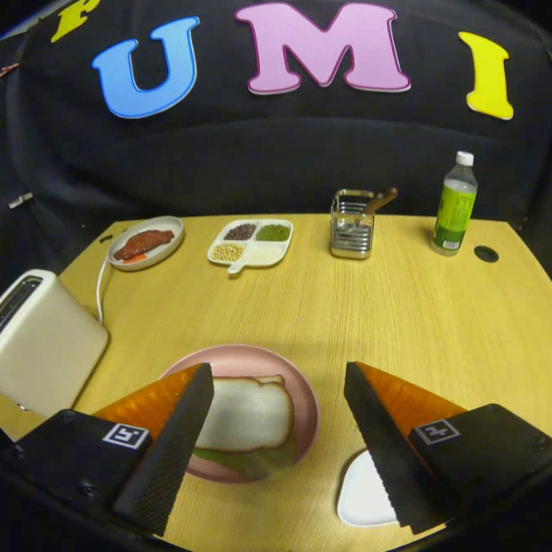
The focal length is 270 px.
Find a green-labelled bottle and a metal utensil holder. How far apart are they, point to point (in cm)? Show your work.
Green-labelled bottle: pixel (454, 204), depth ~ 37.1 cm
Metal utensil holder: pixel (352, 225), depth ~ 43.9 cm
Gap across the image ~ 17.0 cm
Depth gap = 43.9 - 37.1 = 6.8 cm
Straight-line distance = sqrt(gap across the image**2 + depth gap**2) = sqrt(17.0**2 + 6.8**2) = 18.3 cm
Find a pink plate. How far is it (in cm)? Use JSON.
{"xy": [304, 391], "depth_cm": 26.7}
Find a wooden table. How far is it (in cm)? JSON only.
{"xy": [439, 320], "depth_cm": 32.8}
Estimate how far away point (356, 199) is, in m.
0.484
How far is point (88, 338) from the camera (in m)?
0.312
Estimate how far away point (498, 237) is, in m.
0.453
